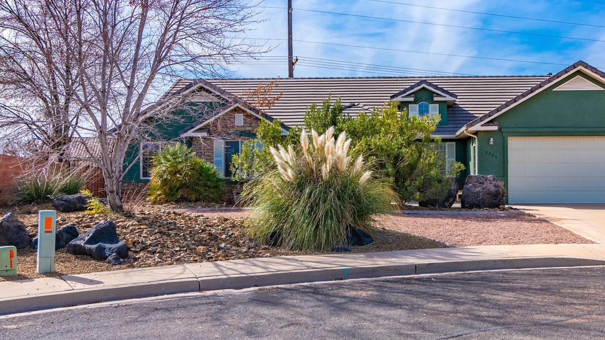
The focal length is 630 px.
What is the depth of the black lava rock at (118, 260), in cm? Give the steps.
Edges: (110, 255), (127, 262)
Physical span ≈ 27.3 cm
Span in the image = sqrt((127 - 110)^2 + (262 - 255)^2) = 18 px
Depth = focal length * physical span / span in the image = 630 * 27.3 / 18 = 955.5 cm
